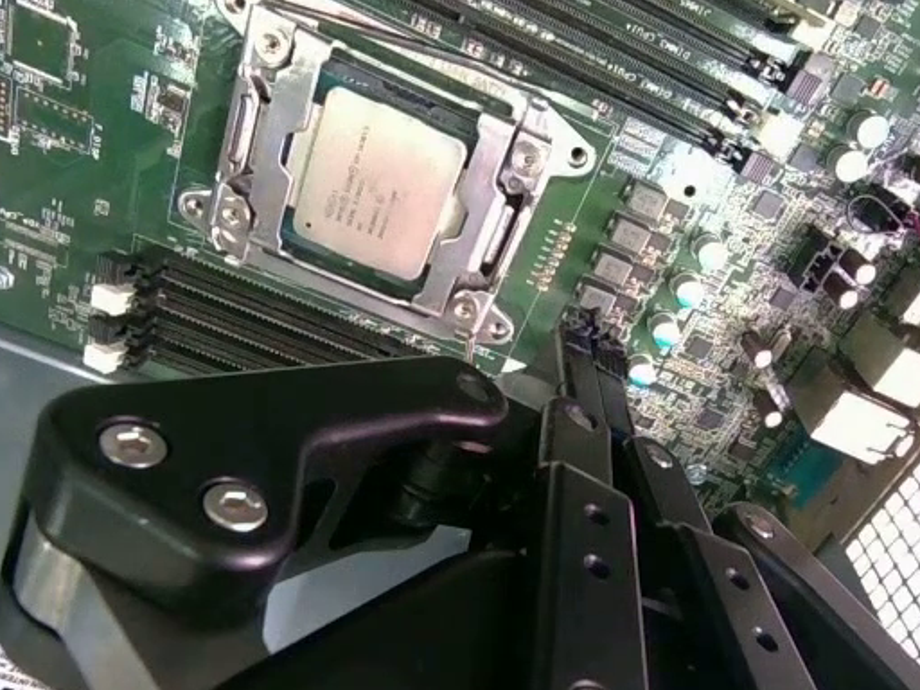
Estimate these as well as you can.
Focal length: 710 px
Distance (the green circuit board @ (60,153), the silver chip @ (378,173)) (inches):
3.6
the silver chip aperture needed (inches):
1.5
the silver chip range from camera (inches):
7.4
